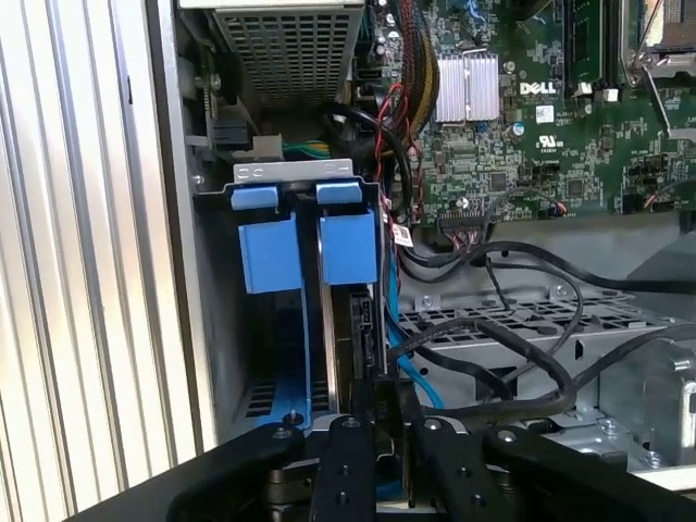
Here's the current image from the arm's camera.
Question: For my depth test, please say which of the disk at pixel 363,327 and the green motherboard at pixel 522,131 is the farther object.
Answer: The green motherboard

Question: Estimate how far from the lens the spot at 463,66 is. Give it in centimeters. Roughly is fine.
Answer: About 29 centimeters

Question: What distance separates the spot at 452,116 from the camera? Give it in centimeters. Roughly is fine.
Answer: About 29 centimeters

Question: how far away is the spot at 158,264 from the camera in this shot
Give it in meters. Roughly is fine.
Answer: About 0.31 meters

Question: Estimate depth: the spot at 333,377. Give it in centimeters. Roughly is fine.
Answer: About 18 centimeters

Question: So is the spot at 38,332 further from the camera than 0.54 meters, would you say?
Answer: No

